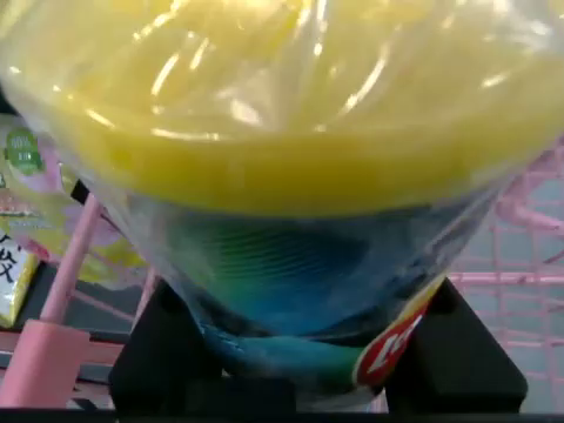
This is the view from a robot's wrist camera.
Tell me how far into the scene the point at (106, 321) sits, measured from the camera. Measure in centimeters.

37.5

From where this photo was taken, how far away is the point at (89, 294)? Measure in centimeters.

39.1

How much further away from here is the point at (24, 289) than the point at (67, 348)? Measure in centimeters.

24.4

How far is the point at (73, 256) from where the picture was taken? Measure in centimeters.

16.4

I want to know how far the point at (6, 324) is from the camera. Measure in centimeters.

39.2

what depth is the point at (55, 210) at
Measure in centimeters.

26.7

